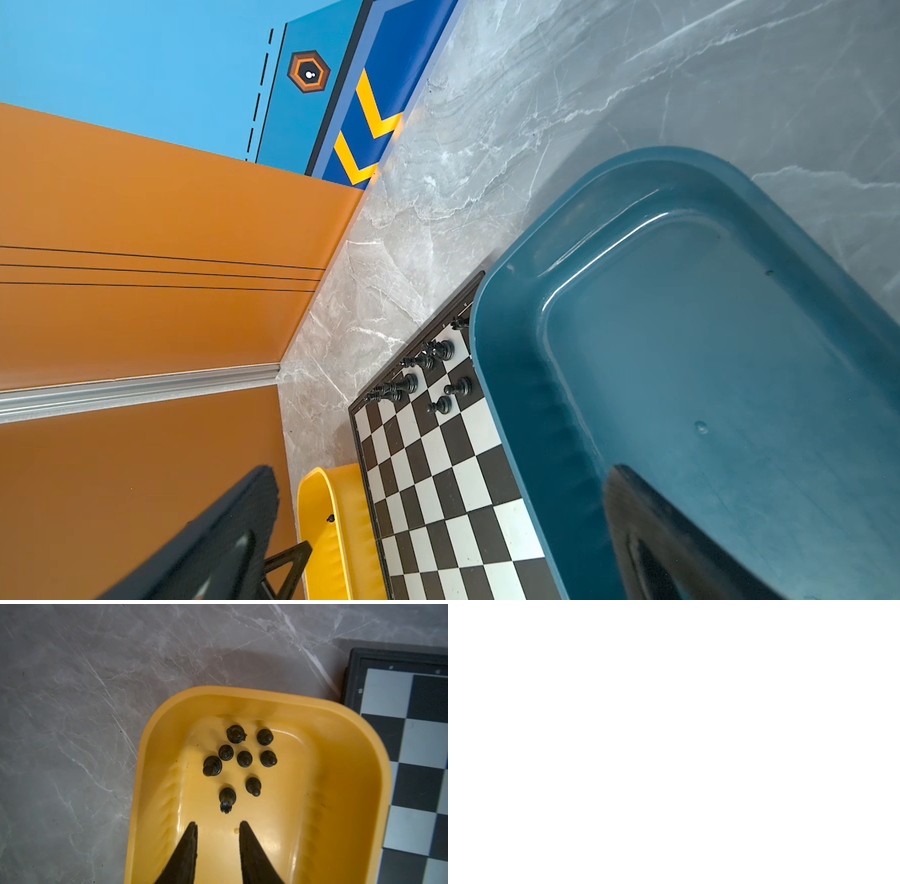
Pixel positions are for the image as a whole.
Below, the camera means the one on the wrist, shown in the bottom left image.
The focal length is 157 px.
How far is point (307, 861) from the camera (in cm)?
15.4
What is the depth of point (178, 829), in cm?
17.4
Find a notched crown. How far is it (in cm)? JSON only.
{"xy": [227, 799], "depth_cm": 15.3}
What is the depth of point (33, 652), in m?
0.19
